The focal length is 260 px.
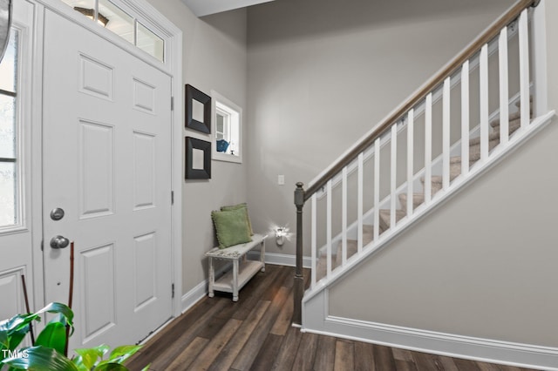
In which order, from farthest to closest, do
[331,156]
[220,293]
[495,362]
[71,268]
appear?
1. [331,156]
2. [220,293]
3. [495,362]
4. [71,268]

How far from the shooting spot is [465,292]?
1608 millimetres

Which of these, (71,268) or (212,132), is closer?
(71,268)

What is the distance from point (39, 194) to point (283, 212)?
2.35 m

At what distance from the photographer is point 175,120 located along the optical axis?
6.58ft

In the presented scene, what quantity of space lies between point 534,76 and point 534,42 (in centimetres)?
21

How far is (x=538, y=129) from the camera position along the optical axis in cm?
149

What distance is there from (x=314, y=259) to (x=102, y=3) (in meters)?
2.08

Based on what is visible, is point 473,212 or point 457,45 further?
point 457,45

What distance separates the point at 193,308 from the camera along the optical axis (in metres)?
2.18

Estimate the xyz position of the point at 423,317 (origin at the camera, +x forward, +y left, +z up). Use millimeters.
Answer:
(1661, -934, -855)

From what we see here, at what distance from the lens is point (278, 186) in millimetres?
3230

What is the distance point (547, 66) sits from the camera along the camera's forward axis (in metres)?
1.50

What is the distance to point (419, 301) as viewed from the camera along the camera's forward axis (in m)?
1.67

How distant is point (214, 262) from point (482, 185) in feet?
7.21

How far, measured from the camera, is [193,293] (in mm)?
2256

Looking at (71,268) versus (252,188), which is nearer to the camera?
(71,268)

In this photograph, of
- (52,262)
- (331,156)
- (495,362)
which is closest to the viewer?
(52,262)

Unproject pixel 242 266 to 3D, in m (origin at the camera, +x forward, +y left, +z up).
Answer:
(2.82, 0.40, -0.89)

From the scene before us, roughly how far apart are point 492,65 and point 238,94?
8.94 feet

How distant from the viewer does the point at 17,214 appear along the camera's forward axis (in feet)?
3.75

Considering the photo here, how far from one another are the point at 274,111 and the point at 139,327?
2.56m

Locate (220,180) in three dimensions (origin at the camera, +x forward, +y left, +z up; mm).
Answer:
(2697, 618, 50)
